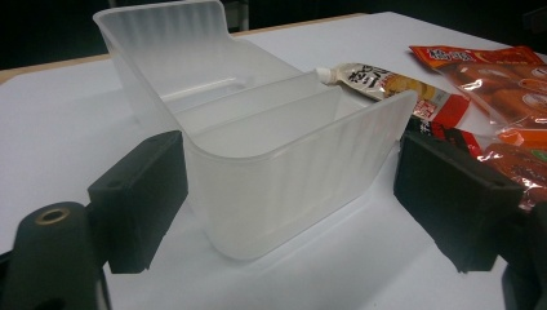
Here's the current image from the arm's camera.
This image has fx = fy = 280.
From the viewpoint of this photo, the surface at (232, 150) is 18.6 centimetres away.
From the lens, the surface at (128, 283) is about 15.7 centimetres away.
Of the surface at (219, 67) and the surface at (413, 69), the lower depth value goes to the surface at (219, 67).
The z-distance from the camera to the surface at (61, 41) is 170.1 centimetres.
